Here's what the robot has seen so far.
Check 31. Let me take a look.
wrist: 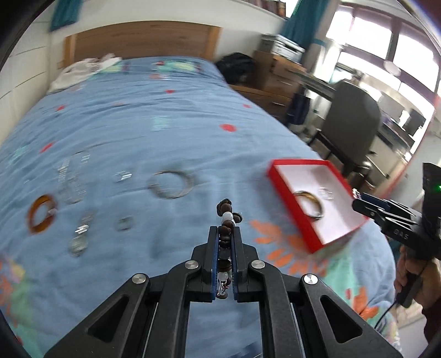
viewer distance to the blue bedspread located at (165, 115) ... 18.2 inches
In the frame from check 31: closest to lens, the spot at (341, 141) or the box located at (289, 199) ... the box located at (289, 199)
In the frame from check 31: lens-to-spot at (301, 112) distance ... 59.6 inches
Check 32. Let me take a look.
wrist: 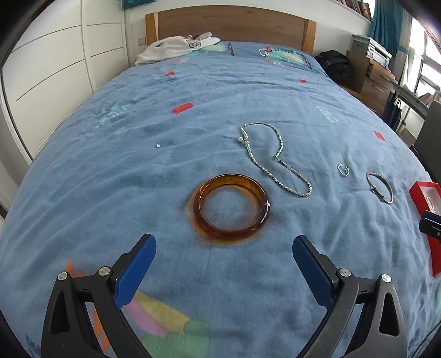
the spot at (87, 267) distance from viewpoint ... 4.7 inches
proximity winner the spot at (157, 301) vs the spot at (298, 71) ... the spot at (157, 301)
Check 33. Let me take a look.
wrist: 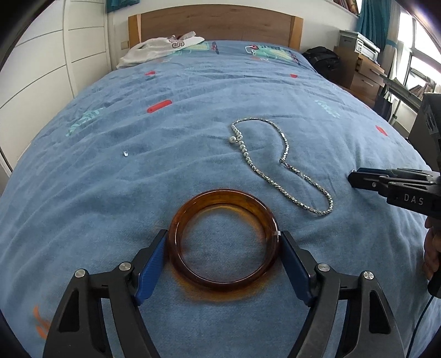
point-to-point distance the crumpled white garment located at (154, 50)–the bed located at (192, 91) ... 36.6 inches
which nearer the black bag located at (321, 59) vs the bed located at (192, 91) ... the bed
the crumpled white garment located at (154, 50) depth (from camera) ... 30.0 inches
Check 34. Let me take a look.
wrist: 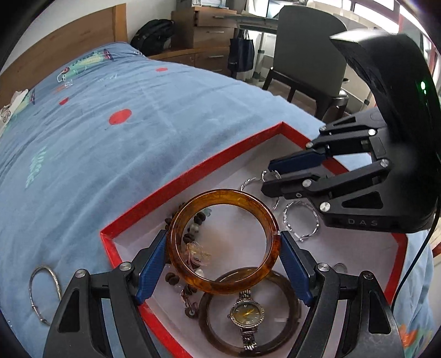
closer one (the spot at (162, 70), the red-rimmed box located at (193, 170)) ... the red-rimmed box located at (193, 170)
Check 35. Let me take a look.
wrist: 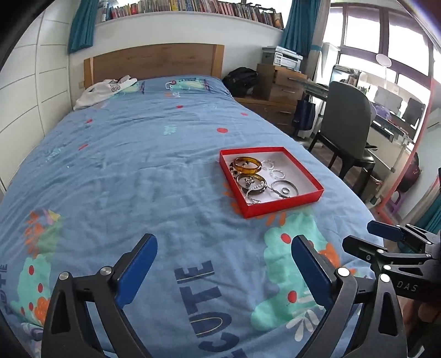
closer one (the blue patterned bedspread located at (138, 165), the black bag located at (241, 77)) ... the blue patterned bedspread
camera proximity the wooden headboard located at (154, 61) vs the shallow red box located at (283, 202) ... the shallow red box
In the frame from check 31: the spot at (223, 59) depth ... 53.0 inches
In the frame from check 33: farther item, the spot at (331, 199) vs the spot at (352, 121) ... the spot at (352, 121)
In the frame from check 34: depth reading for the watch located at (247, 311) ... 3.7 inches
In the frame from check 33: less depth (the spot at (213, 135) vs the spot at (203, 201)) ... the spot at (203, 201)
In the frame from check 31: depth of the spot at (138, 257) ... 7.3 inches
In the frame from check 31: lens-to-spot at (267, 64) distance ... 51.7 inches
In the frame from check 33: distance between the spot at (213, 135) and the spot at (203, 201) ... 3.7 inches
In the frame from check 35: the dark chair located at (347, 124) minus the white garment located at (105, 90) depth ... -6.8 inches
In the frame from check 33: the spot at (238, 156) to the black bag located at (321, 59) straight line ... 63.7 inches
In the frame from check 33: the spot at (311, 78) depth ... 21.5 inches
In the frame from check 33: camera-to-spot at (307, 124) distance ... 8.8 inches
